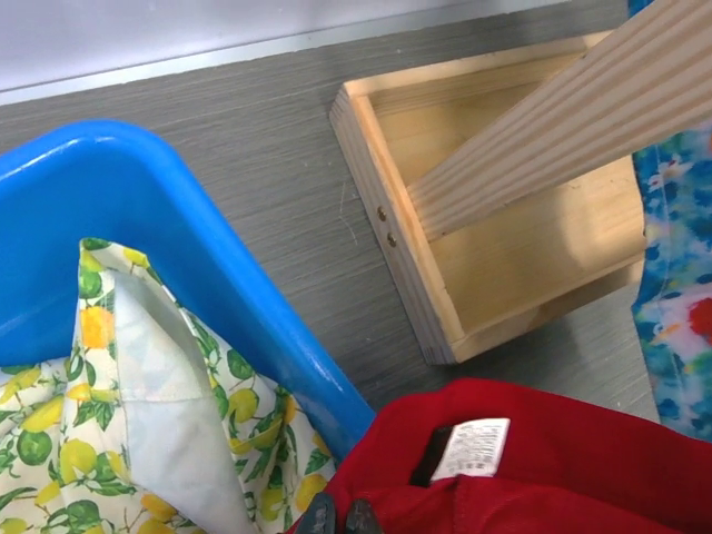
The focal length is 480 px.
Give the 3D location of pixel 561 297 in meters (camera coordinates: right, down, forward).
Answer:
(0.146, 0.022, 0.343)

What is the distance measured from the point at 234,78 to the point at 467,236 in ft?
0.716

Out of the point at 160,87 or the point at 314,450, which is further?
the point at 160,87

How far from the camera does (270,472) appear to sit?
0.245 metres

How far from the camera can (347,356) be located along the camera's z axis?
0.383m

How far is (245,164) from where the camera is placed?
0.353 m

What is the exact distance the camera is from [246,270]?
0.714 feet

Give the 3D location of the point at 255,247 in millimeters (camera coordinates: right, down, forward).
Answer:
(-75, -14, 356)

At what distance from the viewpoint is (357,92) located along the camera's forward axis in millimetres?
337

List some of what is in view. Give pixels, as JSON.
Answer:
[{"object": "slanted wooden post", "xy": [631, 100]}, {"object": "shallow wooden tray", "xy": [497, 245]}]

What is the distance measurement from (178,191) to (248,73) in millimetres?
170

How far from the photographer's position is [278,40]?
1.164ft

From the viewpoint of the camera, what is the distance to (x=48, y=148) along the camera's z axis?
0.666 feet

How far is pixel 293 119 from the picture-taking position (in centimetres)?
36.2

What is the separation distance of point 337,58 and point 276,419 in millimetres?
271

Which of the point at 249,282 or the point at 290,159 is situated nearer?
the point at 249,282

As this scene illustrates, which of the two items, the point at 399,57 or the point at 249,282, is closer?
the point at 249,282

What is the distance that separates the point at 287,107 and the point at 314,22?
2.66 inches
